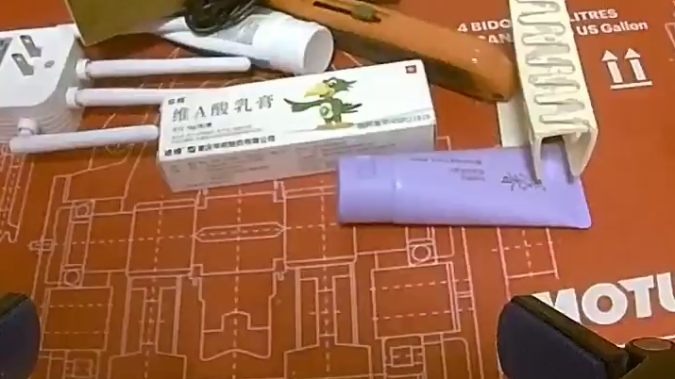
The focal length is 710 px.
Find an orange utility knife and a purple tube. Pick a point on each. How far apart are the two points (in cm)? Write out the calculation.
Orange utility knife: at (466, 64), depth ~ 31.4 cm
Purple tube: at (493, 184), depth ~ 28.6 cm
Difference in the image plane ~ 5.3 cm
Depth difference = 31.4 - 28.6 = 2.8 cm
Total distance = sqrt(difference in the image plane**2 + depth difference**2) = sqrt(5.3**2 + 2.8**2) = 6.0 cm
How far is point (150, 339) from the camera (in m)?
0.293
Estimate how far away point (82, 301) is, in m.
0.311
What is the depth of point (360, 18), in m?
0.336
